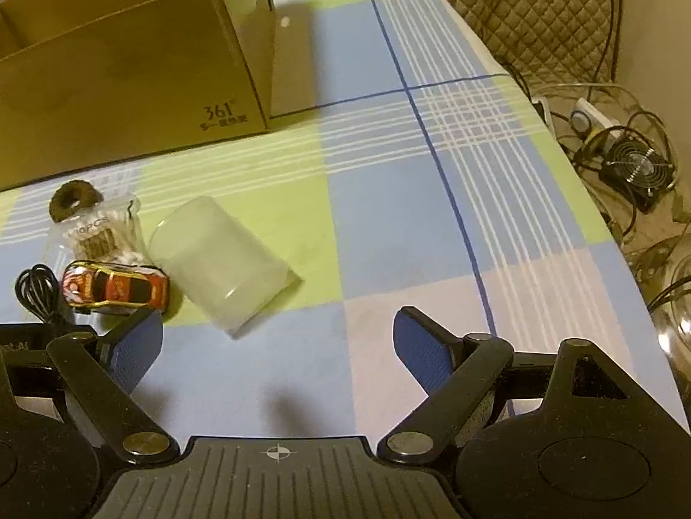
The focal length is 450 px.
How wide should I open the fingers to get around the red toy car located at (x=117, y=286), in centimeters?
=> 2.9
